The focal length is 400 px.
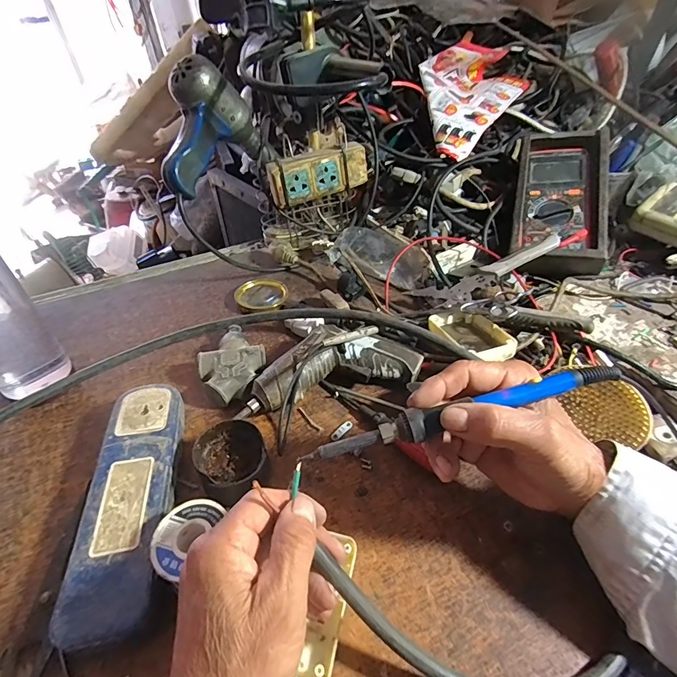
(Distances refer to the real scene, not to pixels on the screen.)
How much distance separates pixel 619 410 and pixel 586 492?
14.5 cm

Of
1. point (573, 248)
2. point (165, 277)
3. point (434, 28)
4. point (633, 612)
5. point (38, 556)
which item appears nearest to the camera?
point (633, 612)

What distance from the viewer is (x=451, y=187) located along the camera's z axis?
593mm

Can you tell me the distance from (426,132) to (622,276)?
345mm

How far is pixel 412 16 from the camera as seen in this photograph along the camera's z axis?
78.6 cm

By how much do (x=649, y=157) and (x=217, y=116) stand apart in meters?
0.612

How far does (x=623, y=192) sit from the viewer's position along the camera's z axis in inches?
24.01

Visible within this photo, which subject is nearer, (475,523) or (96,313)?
(475,523)

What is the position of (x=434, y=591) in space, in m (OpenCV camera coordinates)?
(0.069, 0.182, 0.289)

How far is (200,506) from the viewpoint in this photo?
0.936ft

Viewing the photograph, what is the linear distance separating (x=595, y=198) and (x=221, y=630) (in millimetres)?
596

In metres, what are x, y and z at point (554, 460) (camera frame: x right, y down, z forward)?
(0.128, 0.072, 0.238)

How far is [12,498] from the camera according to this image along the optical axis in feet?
1.109

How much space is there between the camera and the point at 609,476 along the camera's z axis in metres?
0.255

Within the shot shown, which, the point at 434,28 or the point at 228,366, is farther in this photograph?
the point at 434,28

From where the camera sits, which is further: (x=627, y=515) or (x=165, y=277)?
(x=165, y=277)

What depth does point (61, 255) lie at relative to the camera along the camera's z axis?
133.1 cm

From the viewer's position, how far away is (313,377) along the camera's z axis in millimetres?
400

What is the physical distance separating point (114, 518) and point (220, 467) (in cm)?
8.2

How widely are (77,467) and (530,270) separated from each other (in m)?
0.549

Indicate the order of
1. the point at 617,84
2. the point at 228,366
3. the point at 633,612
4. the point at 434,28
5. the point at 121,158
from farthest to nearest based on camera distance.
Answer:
the point at 121,158 → the point at 434,28 → the point at 617,84 → the point at 228,366 → the point at 633,612

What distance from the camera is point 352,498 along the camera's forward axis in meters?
0.340

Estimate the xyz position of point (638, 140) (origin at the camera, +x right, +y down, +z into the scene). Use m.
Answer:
(0.441, -0.291, 0.591)
